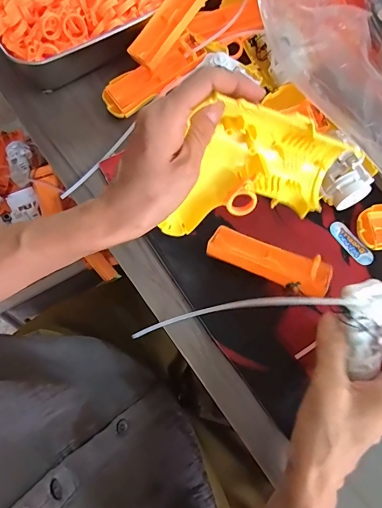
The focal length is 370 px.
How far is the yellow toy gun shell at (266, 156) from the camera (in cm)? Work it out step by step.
Endpoints: (158, 227), (350, 148)
Actual size: about 16.4 cm
Apparent size = sqrt((350 - 158)^2 + (227 - 148)^2) = 208 px
Distance from the camera = focal length * actual size / apparent size = 370 * 16.4 / 208 = 29.2 cm
